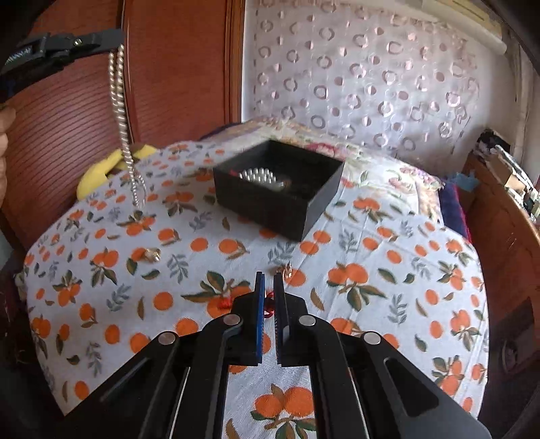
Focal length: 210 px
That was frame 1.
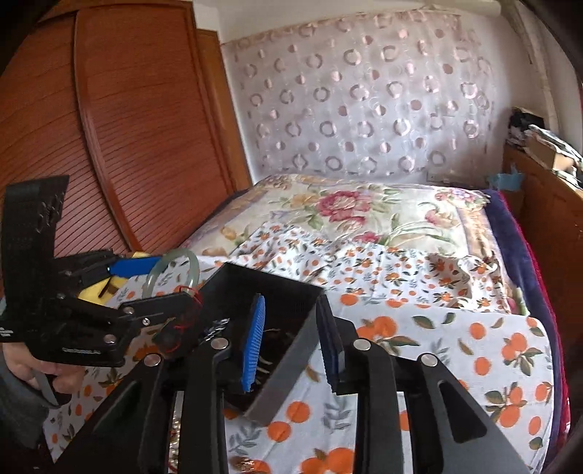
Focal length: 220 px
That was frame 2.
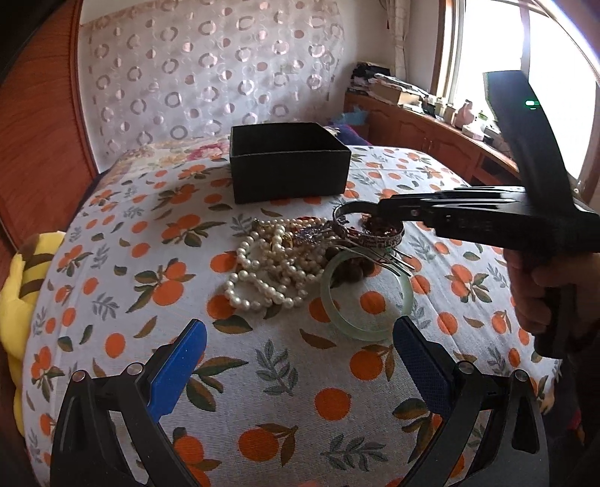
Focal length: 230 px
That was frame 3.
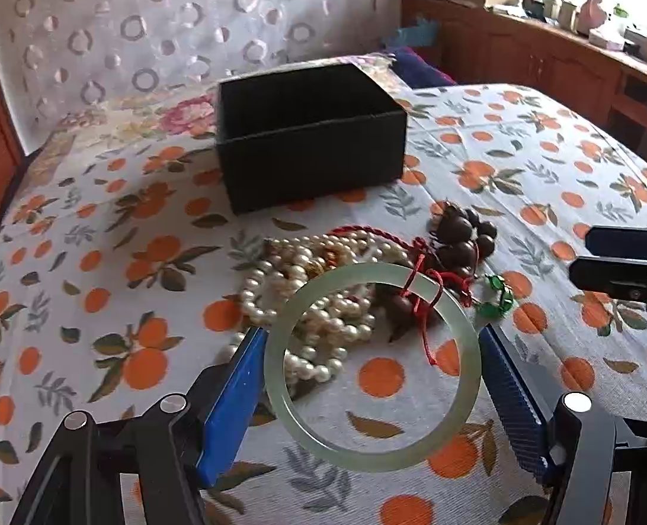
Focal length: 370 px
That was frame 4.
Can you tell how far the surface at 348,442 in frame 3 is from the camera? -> 96 mm.
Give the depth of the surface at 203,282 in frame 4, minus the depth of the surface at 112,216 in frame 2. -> -492 mm.
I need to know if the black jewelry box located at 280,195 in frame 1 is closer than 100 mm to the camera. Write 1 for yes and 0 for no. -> 0
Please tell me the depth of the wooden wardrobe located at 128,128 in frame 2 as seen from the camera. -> 663 mm.
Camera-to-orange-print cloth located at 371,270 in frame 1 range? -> 205 mm.
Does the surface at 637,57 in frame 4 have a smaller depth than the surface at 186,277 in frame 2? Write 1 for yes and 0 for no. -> 0
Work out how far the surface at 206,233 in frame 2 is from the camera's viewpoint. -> 907 mm.
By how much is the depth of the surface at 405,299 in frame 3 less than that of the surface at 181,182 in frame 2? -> 837 mm.
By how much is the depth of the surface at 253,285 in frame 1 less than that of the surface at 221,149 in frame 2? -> 1009 mm.
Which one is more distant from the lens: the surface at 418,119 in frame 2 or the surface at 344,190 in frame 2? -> The surface at 418,119 in frame 2.
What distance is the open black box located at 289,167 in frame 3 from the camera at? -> 222 mm.
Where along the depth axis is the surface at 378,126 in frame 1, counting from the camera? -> 1612 mm.
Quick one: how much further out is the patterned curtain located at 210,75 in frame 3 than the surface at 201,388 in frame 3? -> 1264 mm.
